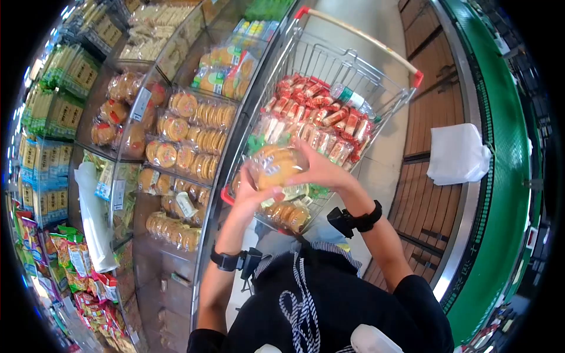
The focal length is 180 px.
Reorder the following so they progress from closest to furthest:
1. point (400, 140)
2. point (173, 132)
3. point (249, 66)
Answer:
point (173, 132) → point (249, 66) → point (400, 140)

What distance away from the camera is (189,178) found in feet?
1.890

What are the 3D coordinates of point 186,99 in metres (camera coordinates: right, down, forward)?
(-0.331, -0.285, 0.526)

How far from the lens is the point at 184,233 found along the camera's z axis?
59.4 cm

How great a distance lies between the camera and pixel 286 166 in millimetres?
327

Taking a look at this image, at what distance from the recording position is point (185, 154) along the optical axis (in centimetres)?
55.7

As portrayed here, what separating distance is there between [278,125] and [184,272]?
84.8 centimetres

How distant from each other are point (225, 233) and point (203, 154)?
1.132 feet

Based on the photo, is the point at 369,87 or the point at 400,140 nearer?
the point at 369,87

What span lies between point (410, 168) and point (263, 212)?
4.104 feet

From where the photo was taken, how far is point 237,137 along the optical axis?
74.6cm

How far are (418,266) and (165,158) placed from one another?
140.0cm

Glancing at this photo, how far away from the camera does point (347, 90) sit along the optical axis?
1.906ft

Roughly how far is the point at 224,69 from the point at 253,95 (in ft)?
0.607

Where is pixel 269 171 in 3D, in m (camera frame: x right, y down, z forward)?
(-0.021, -0.016, 0.307)

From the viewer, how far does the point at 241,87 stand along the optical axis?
25.57 inches

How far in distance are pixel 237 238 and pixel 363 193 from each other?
24.7cm

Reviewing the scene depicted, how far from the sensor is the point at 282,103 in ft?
2.144

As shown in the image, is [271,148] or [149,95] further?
[149,95]

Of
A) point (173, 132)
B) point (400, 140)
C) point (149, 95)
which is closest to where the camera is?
point (149, 95)

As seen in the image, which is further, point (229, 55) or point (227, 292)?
point (229, 55)

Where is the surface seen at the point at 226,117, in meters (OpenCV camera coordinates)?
(-0.183, -0.209, 0.560)

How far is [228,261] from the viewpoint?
31.9 centimetres
